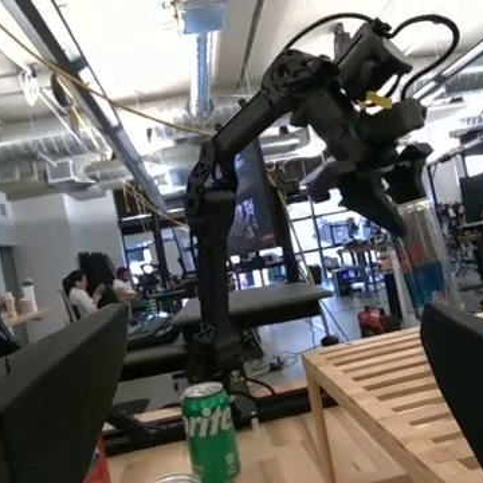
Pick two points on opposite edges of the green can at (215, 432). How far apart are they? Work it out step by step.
True size: about 6.1 cm
Opposite edges: (187, 437), (233, 429)
Size in the image = sqrt((233 - 187)^2 + (437 - 429)^2) = 47 px
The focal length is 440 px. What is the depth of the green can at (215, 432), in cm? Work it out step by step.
Depth = focal length * true size / size in the image = 440 * 6.1 / 47 = 57.1 cm
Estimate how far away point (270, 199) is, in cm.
122.8
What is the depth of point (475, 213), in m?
4.35
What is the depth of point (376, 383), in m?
0.37
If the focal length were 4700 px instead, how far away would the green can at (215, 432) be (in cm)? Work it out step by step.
Depth = focal length * true size / size in the image = 4700 * 6.1 / 47 = 610.0 cm
